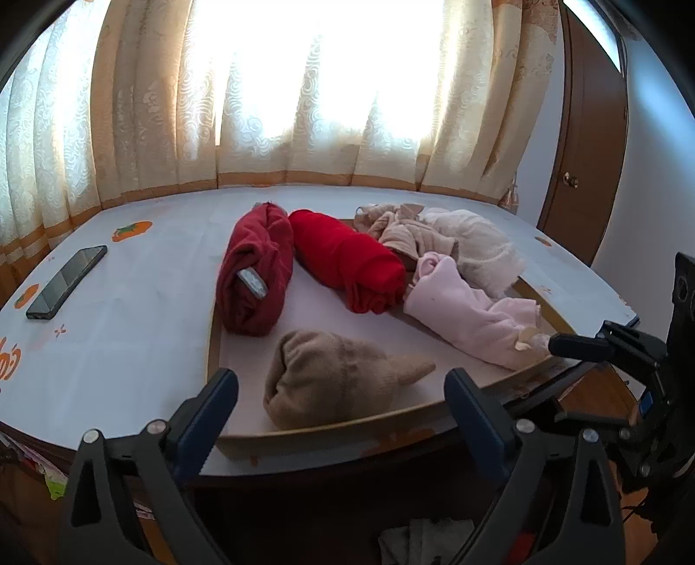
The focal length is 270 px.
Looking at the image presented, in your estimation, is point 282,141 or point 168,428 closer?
point 168,428

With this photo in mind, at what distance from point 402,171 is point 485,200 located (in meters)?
0.30

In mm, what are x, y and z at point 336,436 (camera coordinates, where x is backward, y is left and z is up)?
(-115, 2, -66)

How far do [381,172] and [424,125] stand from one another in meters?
0.17

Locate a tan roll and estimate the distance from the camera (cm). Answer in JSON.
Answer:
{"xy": [322, 378], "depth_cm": 11.3}

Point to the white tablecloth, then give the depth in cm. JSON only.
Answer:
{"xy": [130, 313], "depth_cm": 18.6}

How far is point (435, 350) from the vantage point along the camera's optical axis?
0.19m

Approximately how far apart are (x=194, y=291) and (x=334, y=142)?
46.2 cm

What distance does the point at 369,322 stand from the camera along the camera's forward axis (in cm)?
21.2

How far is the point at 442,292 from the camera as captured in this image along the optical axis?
0.18m

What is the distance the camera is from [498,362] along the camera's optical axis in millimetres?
174

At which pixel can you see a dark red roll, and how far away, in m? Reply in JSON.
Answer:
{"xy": [256, 274], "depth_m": 0.163}

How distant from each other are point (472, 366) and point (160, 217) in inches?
19.49

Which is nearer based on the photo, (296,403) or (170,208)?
(296,403)

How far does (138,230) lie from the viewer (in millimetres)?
328

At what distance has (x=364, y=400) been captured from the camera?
120 millimetres

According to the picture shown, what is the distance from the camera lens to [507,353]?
6.60 inches

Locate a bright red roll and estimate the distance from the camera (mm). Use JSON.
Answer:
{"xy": [348, 265], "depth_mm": 196}

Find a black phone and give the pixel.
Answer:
(65, 283)

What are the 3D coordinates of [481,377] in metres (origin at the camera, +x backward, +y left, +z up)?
(-0.169, -0.103, -0.059)

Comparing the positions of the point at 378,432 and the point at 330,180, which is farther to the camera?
the point at 330,180

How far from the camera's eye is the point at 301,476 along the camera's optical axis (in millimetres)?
115

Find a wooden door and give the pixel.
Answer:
(587, 152)
